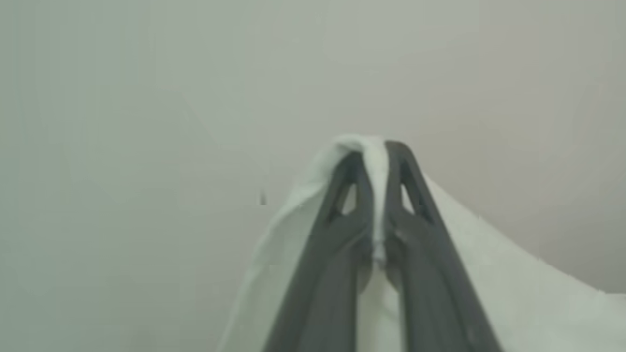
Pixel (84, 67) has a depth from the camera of 277mm.
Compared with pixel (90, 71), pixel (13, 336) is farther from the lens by 63mm.
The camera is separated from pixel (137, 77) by 284mm.
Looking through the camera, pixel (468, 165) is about 352mm away.
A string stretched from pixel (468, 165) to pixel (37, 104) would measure 297mm.
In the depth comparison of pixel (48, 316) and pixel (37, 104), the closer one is pixel (37, 104).
